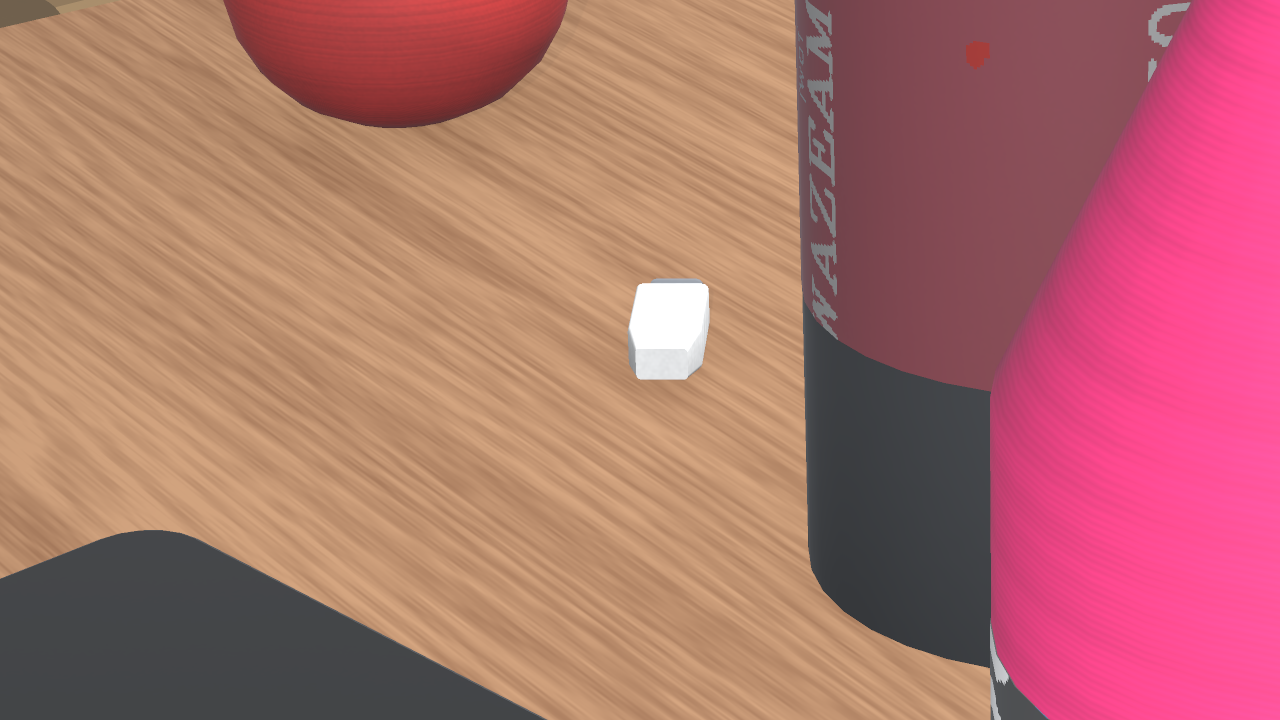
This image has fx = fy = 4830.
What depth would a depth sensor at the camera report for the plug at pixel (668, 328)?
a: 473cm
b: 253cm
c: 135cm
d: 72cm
d

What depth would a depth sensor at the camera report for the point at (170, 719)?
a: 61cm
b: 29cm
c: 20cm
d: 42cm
a

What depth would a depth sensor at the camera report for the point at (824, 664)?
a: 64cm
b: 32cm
a

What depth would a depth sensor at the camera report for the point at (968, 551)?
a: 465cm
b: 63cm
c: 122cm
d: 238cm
b

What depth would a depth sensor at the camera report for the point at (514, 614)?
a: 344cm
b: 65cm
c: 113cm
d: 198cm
b

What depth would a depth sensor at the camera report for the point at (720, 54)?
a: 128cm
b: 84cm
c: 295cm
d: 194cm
b

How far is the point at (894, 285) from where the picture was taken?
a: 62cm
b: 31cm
a

